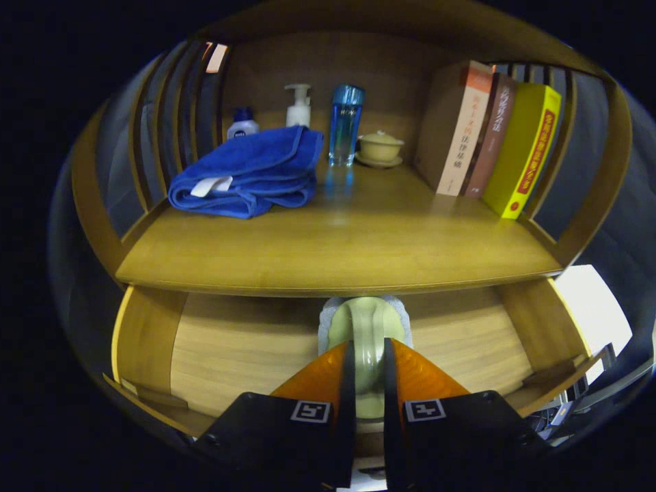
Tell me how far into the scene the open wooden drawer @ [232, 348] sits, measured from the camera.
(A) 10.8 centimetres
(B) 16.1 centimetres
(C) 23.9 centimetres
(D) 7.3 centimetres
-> C
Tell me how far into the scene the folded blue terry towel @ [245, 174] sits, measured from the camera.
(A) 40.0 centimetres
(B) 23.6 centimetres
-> B
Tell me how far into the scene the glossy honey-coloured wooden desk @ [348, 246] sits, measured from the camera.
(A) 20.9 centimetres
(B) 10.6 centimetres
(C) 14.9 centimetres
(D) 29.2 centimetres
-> A
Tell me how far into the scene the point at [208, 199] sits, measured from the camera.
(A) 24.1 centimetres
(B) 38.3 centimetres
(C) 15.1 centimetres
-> A
